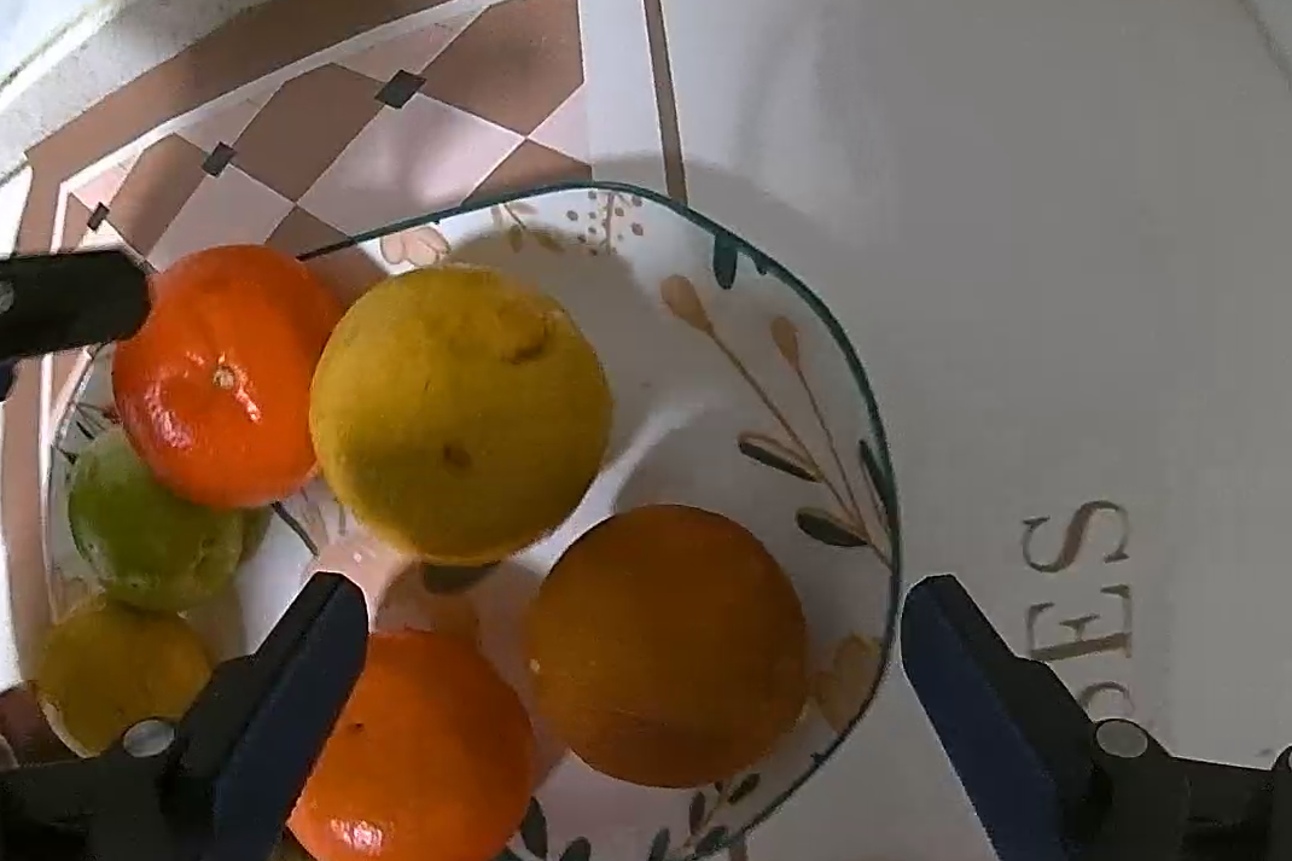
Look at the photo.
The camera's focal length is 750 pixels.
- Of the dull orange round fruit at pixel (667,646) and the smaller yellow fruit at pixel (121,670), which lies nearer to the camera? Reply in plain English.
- Of the dull orange round fruit at pixel (667,646) and the smaller yellow fruit at pixel (121,670), the one in front from the camera's view is the dull orange round fruit.
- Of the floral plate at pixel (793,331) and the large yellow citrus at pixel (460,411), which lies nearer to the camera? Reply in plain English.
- Of the floral plate at pixel (793,331) and the large yellow citrus at pixel (460,411), the one in front from the camera's view is the large yellow citrus.
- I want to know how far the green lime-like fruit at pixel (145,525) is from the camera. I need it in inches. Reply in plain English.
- The estimated depth of the green lime-like fruit at pixel (145,525) from the camera is 6.3in.
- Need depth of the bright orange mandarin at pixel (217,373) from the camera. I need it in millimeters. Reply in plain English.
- The distance from the camera to the bright orange mandarin at pixel (217,373) is 144mm.
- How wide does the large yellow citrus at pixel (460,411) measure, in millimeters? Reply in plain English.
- A gripper closing on the large yellow citrus at pixel (460,411) needs an opening of about 57mm.
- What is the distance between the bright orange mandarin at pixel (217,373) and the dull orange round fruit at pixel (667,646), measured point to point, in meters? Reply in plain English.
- The bright orange mandarin at pixel (217,373) and the dull orange round fruit at pixel (667,646) sit about 0.109m from each other.
